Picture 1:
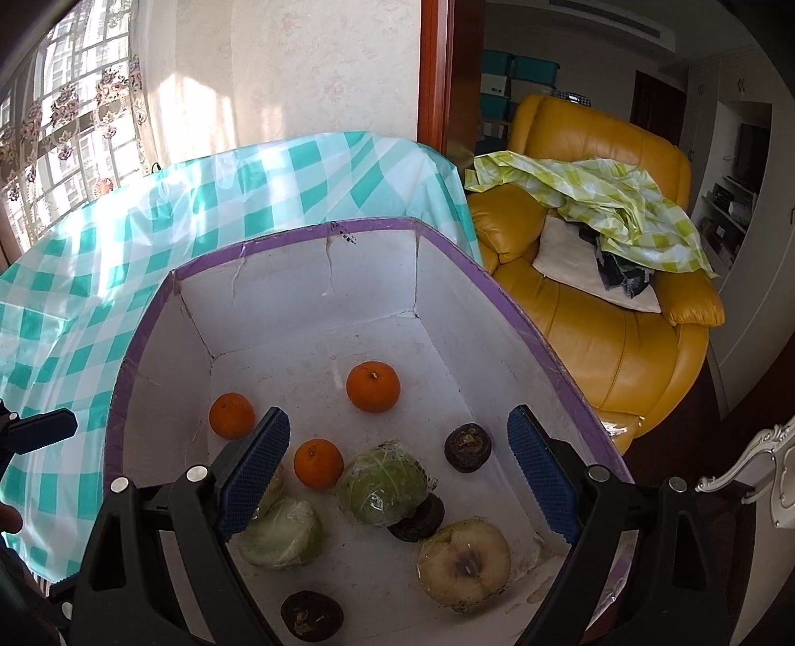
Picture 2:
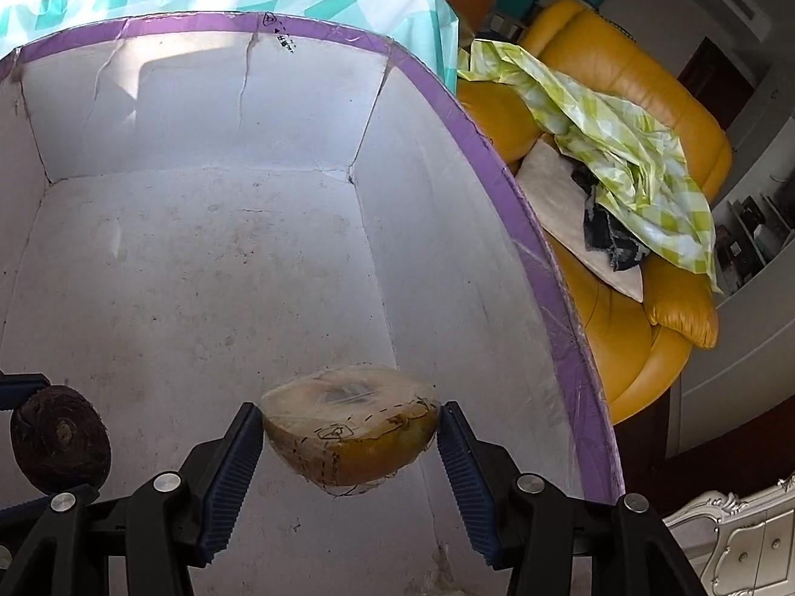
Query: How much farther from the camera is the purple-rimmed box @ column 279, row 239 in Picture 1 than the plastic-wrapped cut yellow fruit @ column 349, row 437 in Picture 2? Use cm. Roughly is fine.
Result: 15 centimeters
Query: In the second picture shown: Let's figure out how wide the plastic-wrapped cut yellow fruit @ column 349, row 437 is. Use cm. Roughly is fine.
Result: 5 centimeters
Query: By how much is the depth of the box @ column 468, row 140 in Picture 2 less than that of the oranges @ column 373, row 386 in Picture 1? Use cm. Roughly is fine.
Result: 9 centimeters
